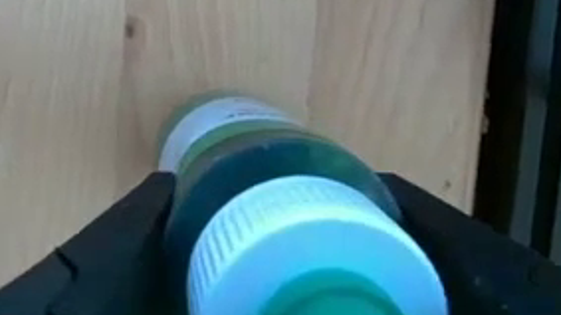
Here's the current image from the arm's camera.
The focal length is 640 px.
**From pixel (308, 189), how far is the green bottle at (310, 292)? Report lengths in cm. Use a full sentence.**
Going straight from pixel (308, 189) to the green bottle at (310, 292) covers 1.3 centimeters.

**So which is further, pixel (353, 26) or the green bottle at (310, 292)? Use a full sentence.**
Between pixel (353, 26) and the green bottle at (310, 292), the one lying at greater depth is pixel (353, 26).

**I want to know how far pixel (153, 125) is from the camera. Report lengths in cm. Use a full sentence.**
Measured from the camera, pixel (153, 125) is 15.5 centimeters away.

